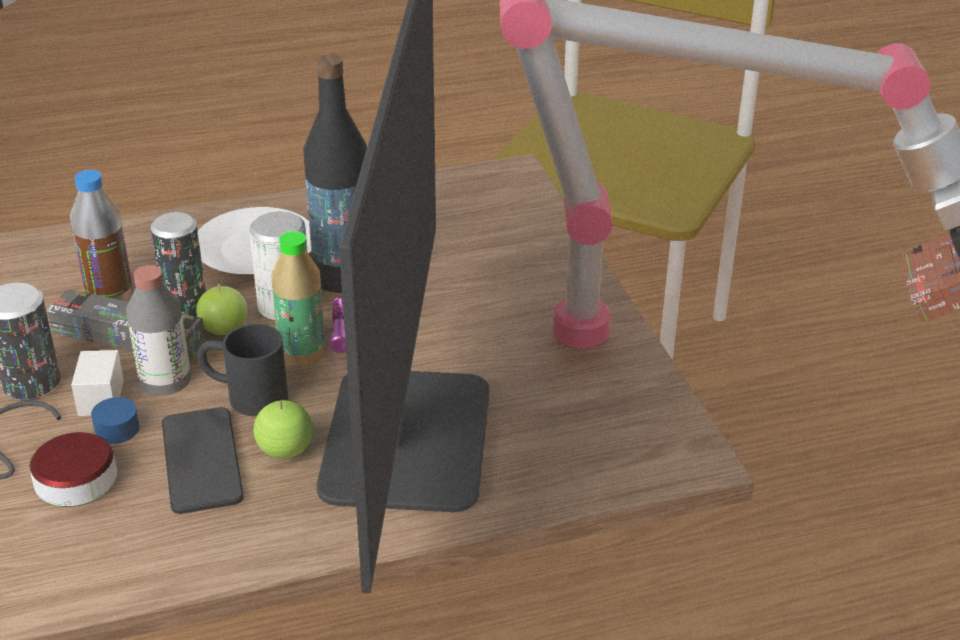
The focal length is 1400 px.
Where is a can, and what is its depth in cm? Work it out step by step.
Position in the image: (73, 469)
Opposite edges: (32, 479), (114, 459)
Size in the image = √((114 - 32)² + (479 - 459)²) = 84 px
Physical size ≈ 8.4 cm
Distance = focal length · physical size / size in the image = 1400 · 8.4 / 84 = 140.0 cm
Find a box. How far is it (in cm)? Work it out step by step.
Position in the image: (96, 379)
Opposite edges: (72, 384), (122, 382)
Size in the image = √((122 - 72)² + (384 - 382)²) = 50 px
Physical size ≈ 5.7 cm
Distance = focal length · physical size / size in the image = 1400 · 5.7 / 50 = 159.6 cm
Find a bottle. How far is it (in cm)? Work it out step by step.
Position in the image: (100, 240)
Opposite edges: (86, 170), (109, 297)
Size in the image = √((109 - 86)² + (297 - 170)²) = 129 px
Physical size ≈ 16.2 cm
Distance = focal length · physical size / size in the image = 1400 · 16.2 / 129 = 175.8 cm
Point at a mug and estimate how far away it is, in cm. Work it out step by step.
Position in the image: (248, 371)
Opposite edges: (232, 331), (265, 406)
Size in the image = √((265 - 232)² + (406 - 331)²) = 82 px
Physical size ≈ 9.3 cm
Distance = focal length · physical size / size in the image = 1400 · 9.3 / 82 = 158.8 cm
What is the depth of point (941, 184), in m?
1.55
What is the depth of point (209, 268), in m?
1.79
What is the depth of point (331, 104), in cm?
161.7
